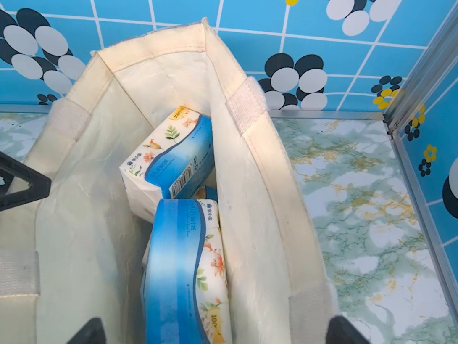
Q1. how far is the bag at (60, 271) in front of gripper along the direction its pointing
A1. about 0.113m

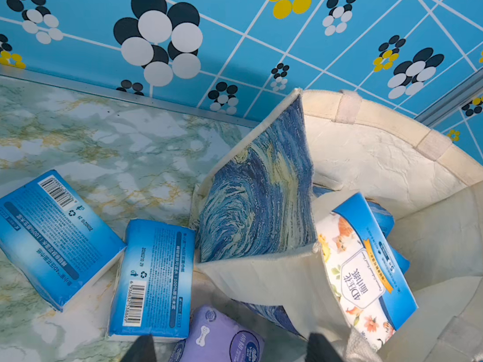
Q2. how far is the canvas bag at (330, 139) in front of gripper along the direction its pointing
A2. about 0.294m

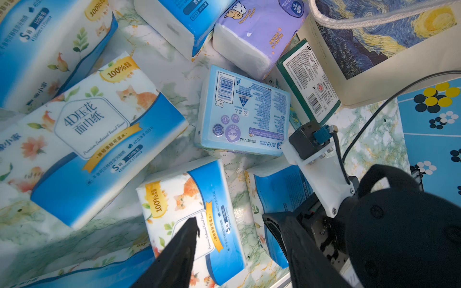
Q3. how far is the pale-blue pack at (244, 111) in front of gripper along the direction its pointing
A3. about 0.153m

